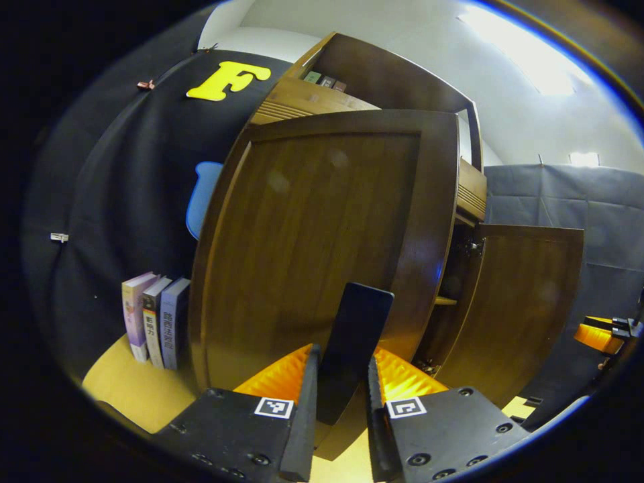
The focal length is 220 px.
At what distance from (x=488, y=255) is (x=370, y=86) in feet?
2.60

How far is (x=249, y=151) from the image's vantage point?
0.858ft

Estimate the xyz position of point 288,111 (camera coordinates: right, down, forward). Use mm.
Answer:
(-60, -242, 291)

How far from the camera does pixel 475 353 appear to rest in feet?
1.12

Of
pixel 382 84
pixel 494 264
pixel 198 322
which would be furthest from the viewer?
pixel 382 84

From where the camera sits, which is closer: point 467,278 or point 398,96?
point 467,278

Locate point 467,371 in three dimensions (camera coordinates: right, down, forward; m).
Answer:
(0.346, 0.365, 0.340)

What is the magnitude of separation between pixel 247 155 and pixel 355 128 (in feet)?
0.51

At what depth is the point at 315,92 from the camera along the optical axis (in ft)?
1.00

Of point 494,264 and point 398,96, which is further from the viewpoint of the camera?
point 398,96

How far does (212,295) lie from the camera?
0.25 m

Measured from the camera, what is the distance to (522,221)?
0.84 meters

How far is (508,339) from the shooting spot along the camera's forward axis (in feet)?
0.94

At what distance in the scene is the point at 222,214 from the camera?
259mm

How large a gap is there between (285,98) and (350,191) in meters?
0.27

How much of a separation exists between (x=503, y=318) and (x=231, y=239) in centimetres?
54.4

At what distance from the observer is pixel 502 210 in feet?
3.05
